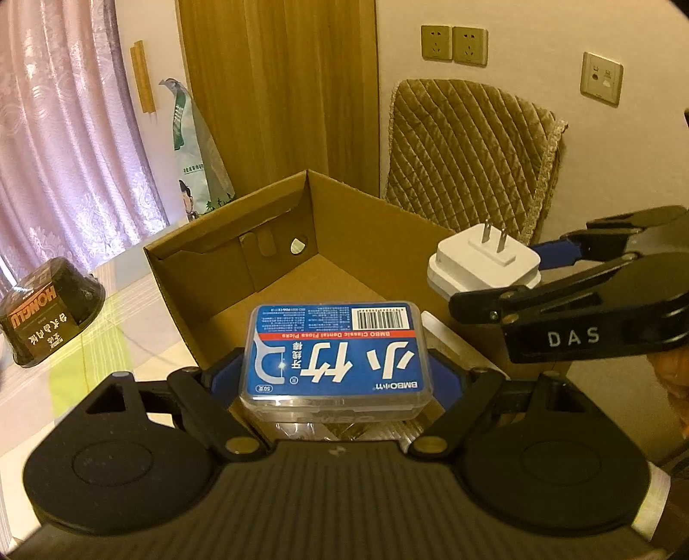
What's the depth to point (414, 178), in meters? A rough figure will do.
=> 0.75 meters
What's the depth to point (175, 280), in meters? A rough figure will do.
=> 0.32 meters
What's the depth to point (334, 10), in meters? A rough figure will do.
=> 0.55 meters
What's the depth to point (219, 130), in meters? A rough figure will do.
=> 0.54 meters
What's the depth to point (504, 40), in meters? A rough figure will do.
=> 0.46 meters
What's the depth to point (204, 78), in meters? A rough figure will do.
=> 0.47 meters
